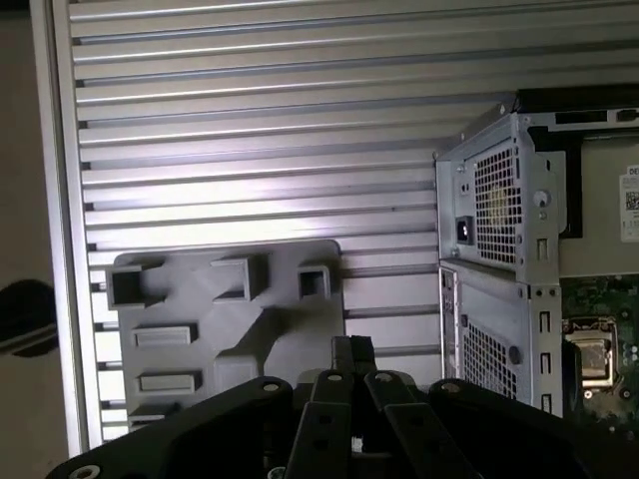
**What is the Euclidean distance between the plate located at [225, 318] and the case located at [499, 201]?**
25.8 cm

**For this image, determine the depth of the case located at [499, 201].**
25.3 cm

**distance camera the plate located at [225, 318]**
37.4 cm

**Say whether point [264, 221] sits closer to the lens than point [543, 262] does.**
No

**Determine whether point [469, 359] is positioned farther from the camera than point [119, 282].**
No

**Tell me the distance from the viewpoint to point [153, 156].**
37.8 cm

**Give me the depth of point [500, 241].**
25.5 cm

